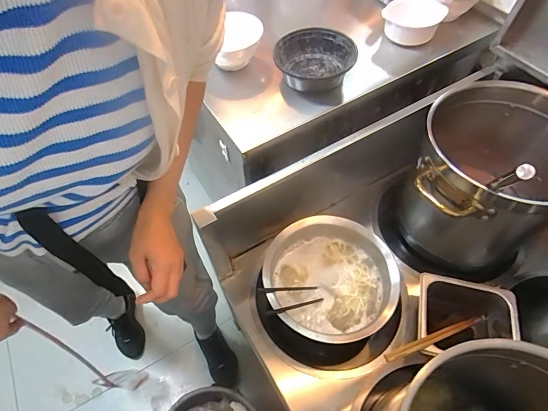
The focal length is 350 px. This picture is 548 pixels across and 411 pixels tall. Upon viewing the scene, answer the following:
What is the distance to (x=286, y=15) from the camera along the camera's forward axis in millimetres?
1311

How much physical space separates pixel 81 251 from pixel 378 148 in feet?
2.543

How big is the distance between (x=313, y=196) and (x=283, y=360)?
0.416 m

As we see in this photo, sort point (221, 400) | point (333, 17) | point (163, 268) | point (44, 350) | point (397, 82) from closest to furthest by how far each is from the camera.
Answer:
point (163, 268) → point (397, 82) → point (221, 400) → point (333, 17) → point (44, 350)

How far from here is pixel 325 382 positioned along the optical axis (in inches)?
29.66

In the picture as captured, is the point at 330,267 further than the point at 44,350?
No

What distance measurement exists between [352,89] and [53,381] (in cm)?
134.2

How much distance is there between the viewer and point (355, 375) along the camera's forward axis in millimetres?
771

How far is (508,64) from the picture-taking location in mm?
832

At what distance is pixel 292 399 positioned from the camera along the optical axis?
0.722 metres

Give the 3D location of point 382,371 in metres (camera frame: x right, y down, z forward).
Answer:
(0.228, 0.351, 0.768)

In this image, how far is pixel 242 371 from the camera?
1171mm

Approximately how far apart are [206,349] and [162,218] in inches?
32.29

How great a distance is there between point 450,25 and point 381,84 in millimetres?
244

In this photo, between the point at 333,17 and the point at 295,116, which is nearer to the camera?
the point at 295,116

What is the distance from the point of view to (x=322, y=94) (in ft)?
2.450

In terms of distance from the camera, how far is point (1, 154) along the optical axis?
0.237 metres

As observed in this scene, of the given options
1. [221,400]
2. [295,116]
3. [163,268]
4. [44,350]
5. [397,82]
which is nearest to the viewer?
[163,268]

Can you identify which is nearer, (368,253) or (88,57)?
(88,57)

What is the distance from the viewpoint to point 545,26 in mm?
775

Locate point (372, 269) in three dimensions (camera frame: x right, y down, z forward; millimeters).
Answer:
(214, 140, 795)

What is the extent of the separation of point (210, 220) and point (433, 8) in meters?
0.686

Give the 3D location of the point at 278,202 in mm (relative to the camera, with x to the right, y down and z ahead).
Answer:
(10, -7, 946)
